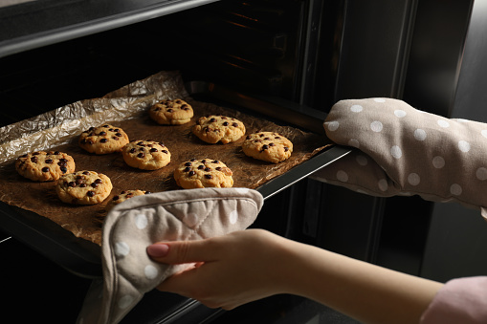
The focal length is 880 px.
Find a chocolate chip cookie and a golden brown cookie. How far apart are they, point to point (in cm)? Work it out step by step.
Chocolate chip cookie: pixel (203, 174), depth ~ 100.3 cm
Golden brown cookie: pixel (44, 165), depth ~ 101.8 cm
Offset in the image plane ~ 18.4 cm
Depth offset = 101.8 - 100.3 = 1.5 cm
Straight-line distance = sqrt(offset in the image plane**2 + depth offset**2) = sqrt(18.4**2 + 1.5**2) = 18.5 cm
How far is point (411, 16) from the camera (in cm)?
107.4
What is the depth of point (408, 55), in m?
1.095
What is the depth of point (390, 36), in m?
1.086
